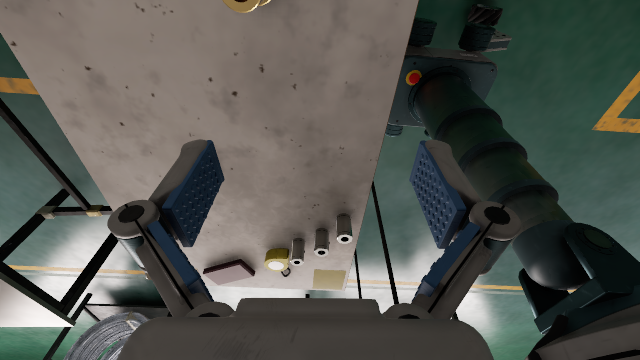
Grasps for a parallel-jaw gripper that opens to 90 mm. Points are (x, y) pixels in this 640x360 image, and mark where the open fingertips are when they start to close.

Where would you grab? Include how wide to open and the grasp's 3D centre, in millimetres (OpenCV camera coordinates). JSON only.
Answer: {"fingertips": [[287, 251], [308, 252]], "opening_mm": 54, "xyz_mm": [-58, 190, 718]}

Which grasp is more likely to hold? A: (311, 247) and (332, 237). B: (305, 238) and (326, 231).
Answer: A

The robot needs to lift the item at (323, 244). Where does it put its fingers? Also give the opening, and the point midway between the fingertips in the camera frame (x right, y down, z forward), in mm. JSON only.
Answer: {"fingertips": [[310, 241], [333, 242]], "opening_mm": 57, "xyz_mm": [6, 158, 693]}

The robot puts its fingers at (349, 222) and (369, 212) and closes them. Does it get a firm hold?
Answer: No

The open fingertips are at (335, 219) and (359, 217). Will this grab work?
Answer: No

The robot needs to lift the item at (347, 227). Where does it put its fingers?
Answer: [[332, 229], [356, 227]]

